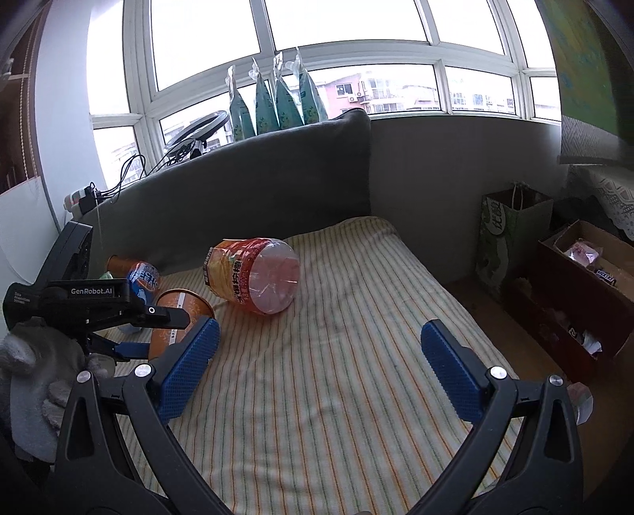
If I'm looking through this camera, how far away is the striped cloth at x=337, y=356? Estimated at 19.8 centimetres.
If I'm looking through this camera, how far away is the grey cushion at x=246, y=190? Estimated at 42.6 centimetres.
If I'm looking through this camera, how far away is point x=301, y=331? Estimated at 23.5 centimetres.
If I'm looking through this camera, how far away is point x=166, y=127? Estimated at 100.7 centimetres.
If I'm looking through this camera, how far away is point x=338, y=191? Estimated at 44.4 centimetres.
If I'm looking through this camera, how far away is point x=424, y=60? Estimated at 90.4 centimetres.
